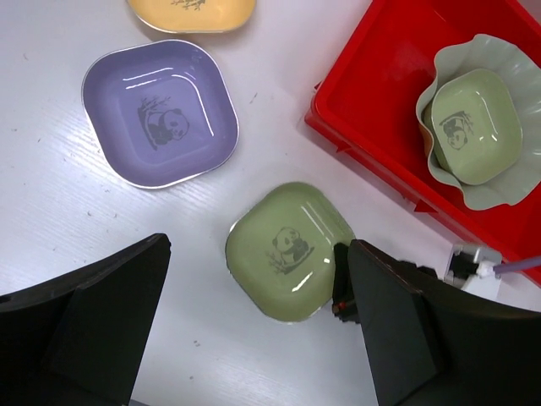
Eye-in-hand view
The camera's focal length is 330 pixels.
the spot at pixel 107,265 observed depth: 4.1 in
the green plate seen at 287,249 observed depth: 16.2 in
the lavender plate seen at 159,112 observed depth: 14.6 in
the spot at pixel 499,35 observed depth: 18.0 in
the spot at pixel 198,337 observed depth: 15.3 in
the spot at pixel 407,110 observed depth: 18.2 in
